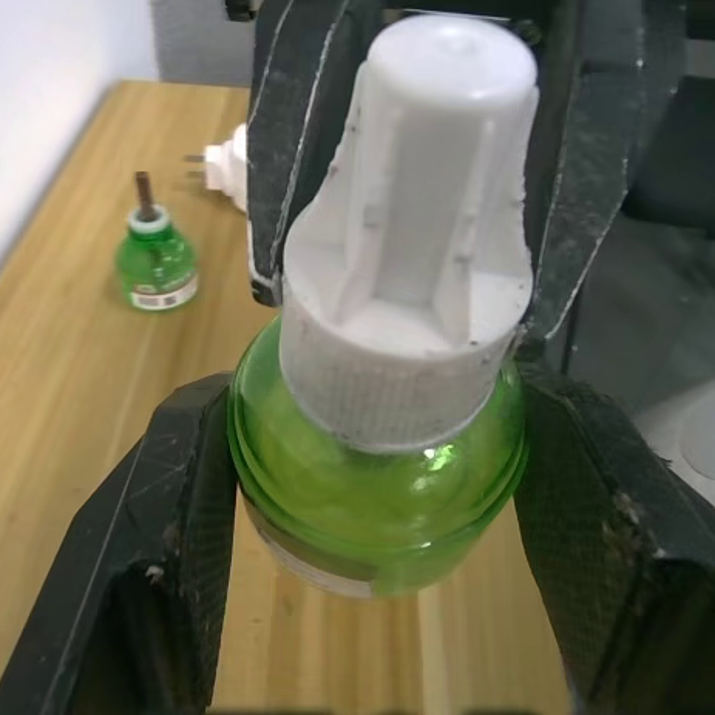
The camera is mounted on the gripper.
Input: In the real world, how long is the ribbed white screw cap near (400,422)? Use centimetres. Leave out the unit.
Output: 4.3
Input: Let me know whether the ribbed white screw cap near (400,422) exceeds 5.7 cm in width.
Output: No.
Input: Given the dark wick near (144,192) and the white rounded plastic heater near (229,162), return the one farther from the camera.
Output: white rounded plastic heater
